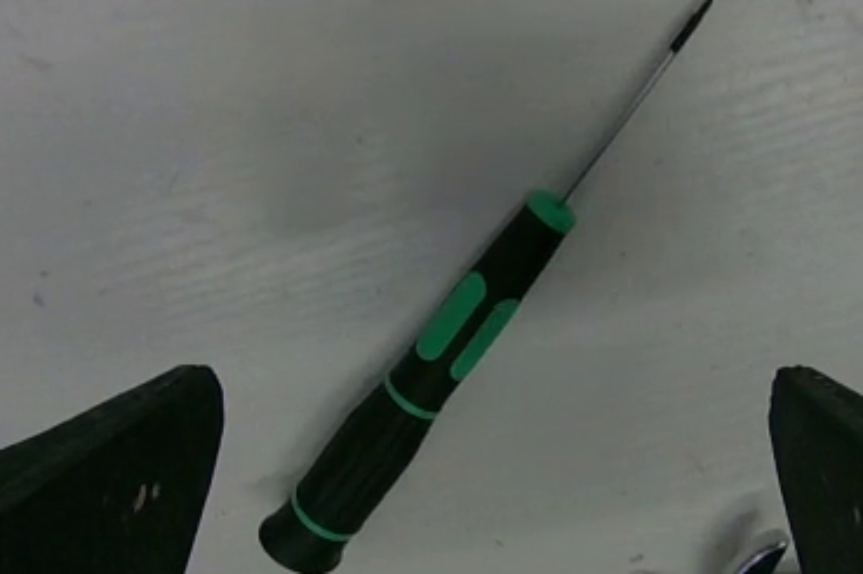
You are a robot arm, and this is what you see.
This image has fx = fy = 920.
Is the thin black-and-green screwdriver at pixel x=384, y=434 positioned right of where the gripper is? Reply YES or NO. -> NO
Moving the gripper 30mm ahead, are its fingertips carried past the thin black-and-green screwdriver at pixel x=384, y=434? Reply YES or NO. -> YES
